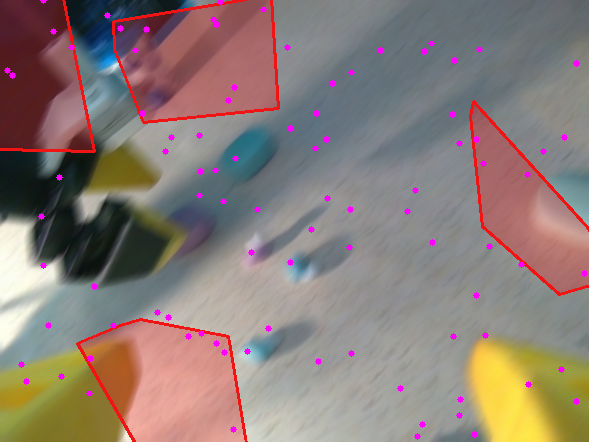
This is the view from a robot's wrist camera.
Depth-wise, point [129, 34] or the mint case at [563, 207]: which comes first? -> the mint case at [563, 207]
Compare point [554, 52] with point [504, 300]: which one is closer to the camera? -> point [504, 300]
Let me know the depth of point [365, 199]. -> 0.312 meters
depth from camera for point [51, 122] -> 0.231 meters
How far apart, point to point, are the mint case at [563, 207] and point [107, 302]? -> 0.406 meters
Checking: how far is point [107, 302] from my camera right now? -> 0.376 meters
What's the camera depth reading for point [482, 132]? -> 0.299 meters
